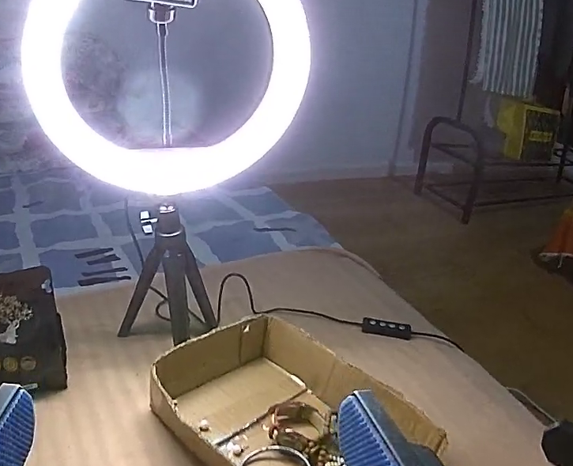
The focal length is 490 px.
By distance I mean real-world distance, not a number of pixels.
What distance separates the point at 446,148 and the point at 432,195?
0.833 feet

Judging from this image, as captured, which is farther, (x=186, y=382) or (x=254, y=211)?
(x=254, y=211)

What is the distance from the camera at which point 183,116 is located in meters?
0.439

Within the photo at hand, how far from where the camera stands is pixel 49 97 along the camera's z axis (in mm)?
378

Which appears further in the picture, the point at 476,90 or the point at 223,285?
the point at 476,90

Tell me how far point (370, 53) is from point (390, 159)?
54.7cm

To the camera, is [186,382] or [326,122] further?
[326,122]

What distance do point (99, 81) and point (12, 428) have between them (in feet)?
3.686

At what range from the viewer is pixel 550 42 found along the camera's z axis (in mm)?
2022

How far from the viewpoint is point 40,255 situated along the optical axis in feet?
2.433

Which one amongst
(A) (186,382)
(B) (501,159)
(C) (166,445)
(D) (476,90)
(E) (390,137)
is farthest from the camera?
(E) (390,137)

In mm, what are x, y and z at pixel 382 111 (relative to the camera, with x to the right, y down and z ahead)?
(468, -573, 2245)

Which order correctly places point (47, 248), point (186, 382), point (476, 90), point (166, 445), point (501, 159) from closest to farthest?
point (166, 445)
point (186, 382)
point (47, 248)
point (476, 90)
point (501, 159)

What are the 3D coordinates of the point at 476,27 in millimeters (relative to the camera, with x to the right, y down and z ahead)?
(834, -852, 1813)

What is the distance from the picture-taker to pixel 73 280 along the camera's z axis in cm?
69.2

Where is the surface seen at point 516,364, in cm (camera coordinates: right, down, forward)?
(63.3, 33.0, 117.3)

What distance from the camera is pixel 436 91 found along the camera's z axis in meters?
2.354

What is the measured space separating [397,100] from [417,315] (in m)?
1.749

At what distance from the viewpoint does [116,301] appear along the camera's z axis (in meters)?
0.640

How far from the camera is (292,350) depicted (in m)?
0.544

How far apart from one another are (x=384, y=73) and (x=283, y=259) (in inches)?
64.14

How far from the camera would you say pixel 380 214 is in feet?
6.378

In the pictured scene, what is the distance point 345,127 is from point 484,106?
665mm
